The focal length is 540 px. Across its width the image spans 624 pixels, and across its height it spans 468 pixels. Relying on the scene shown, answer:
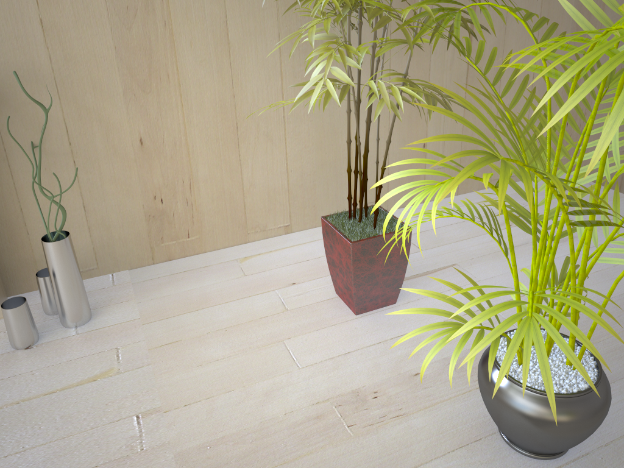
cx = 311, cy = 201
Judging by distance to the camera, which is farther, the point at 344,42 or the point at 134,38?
the point at 134,38

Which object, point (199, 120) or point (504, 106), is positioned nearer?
point (504, 106)

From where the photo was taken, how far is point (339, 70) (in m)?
1.29

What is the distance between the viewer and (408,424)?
4.04ft

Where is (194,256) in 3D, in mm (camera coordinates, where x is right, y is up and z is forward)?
(-438, -205, 2004)

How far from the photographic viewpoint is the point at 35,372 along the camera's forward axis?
145 centimetres

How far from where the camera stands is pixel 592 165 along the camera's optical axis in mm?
536

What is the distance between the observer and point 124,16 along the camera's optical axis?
1.65 metres

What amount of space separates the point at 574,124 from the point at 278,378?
92 cm

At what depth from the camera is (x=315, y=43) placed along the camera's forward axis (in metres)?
1.92

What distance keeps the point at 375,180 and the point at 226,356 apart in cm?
104

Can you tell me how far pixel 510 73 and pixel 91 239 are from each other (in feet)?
5.95

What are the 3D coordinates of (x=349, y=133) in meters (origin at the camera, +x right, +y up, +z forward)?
(0.11, 0.19, 1.51)

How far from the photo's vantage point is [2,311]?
150cm

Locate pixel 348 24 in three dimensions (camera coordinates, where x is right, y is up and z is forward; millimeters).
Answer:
(95, 464, 1409)

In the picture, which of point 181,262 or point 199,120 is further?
point 181,262

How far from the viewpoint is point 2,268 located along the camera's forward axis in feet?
5.77

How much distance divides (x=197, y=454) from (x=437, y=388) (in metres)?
0.59

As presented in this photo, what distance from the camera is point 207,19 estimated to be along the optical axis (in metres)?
1.75

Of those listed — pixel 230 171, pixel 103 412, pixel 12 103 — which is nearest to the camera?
pixel 103 412

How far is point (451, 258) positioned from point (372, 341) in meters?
0.56

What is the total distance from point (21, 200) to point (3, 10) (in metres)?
0.57

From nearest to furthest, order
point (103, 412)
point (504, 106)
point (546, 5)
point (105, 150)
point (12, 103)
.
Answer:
point (504, 106), point (103, 412), point (12, 103), point (105, 150), point (546, 5)
